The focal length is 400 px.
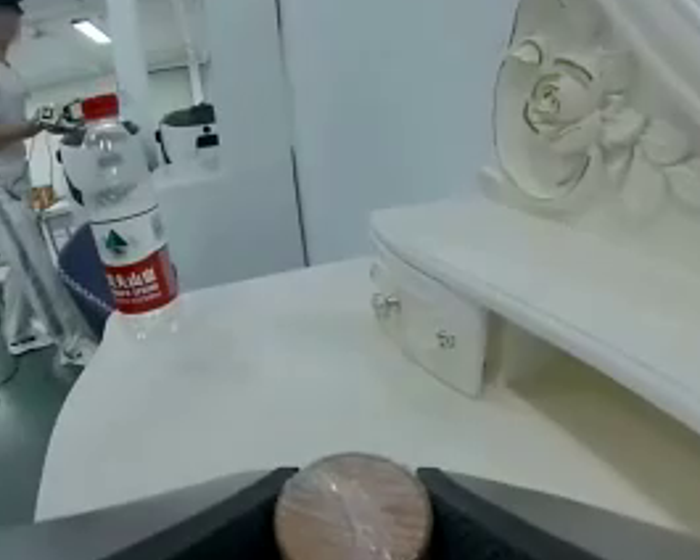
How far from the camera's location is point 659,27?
7.00 inches

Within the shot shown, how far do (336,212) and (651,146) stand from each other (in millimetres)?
852

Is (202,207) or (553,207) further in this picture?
(202,207)

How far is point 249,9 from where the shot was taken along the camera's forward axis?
47.12 inches

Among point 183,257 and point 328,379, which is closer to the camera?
point 328,379

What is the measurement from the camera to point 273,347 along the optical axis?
1.125 ft

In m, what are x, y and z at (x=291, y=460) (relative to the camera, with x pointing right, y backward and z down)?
(-0.035, -0.226, 0.108)

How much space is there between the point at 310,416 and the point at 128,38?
3507 mm

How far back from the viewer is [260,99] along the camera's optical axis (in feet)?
4.347

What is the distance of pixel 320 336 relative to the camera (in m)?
0.353

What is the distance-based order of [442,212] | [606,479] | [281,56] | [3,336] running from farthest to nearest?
[3,336], [281,56], [442,212], [606,479]

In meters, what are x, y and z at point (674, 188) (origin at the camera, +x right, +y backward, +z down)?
(0.202, -0.205, -0.057)

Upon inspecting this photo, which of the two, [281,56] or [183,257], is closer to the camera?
[281,56]

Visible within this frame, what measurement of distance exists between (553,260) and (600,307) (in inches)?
2.51

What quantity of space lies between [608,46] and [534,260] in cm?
15.7

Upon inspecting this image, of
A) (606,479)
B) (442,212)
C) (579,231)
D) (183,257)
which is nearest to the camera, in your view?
(606,479)

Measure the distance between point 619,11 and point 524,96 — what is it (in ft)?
0.359

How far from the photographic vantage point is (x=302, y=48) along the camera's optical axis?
1045 millimetres

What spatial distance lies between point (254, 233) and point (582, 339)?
144.7 cm

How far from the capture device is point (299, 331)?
1.197ft

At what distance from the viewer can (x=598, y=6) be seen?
21.2 centimetres

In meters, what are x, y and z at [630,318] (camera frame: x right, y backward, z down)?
(0.137, -0.171, 0.019)

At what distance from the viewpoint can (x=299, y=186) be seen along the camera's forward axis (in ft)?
4.841
